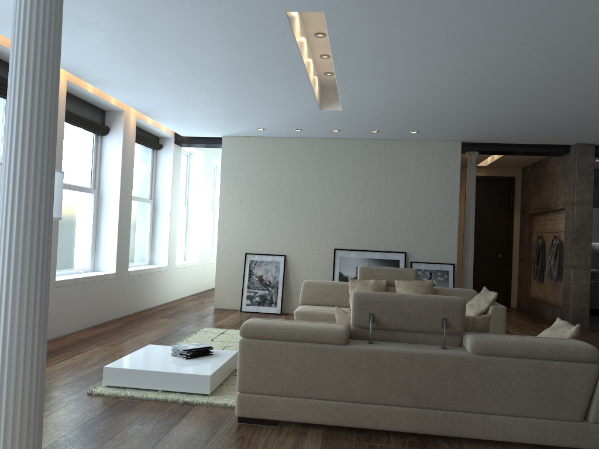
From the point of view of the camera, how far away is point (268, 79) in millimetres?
5603

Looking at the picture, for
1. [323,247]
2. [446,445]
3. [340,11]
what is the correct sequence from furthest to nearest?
[323,247]
[340,11]
[446,445]

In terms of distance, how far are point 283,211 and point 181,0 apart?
17.3 feet

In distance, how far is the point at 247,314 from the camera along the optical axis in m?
8.51

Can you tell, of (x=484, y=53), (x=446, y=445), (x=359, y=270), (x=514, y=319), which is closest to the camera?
(x=446, y=445)

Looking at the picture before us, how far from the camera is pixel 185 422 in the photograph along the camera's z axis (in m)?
3.56

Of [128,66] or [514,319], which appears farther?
[514,319]

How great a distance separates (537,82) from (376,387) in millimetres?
3656

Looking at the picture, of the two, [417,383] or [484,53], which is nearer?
[417,383]

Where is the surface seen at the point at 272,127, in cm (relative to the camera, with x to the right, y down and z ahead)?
(-41, -152, 808)

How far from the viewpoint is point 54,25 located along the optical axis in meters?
1.83

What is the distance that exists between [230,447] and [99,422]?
0.98 metres

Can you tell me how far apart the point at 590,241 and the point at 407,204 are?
2.90 m

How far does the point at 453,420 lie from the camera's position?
3403 mm

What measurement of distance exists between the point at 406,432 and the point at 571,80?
3.88 meters

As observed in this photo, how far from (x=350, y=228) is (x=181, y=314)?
3073 millimetres

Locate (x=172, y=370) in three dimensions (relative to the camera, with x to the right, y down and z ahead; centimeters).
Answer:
(-103, 118, 420)

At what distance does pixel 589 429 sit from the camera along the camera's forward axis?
3296mm

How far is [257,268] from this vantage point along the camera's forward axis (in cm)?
879

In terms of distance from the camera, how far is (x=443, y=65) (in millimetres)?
4920

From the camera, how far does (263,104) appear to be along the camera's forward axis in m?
6.72

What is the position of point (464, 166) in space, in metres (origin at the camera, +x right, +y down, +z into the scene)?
(3.59, -1.26, 11.31)

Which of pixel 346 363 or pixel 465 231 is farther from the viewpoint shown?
pixel 465 231
